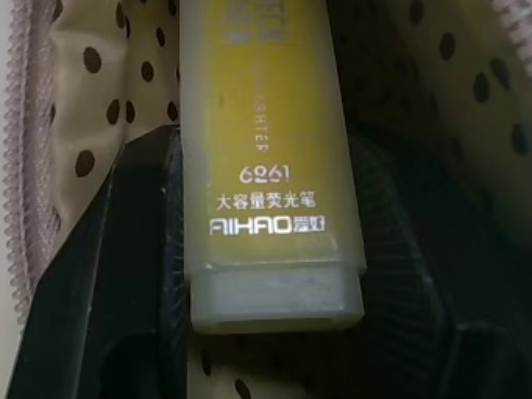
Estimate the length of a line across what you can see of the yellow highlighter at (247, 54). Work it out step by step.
True size ≈ 2.3 cm
Opposite edges: (180, 58), (332, 50)
Apparent size = √((332 - 180)² + (58 - 50)²) = 152 px
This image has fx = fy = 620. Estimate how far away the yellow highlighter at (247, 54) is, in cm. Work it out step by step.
Distance = focal length · true size / apparent size = 620 · 2.3 / 152 = 9.4 cm
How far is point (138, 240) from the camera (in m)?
0.07
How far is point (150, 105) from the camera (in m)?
0.10
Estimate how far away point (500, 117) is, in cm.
6.7
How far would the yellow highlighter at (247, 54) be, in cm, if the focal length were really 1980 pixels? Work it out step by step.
Distance = focal length · true size / apparent size = 1980 · 2.3 / 152 = 30.0 cm
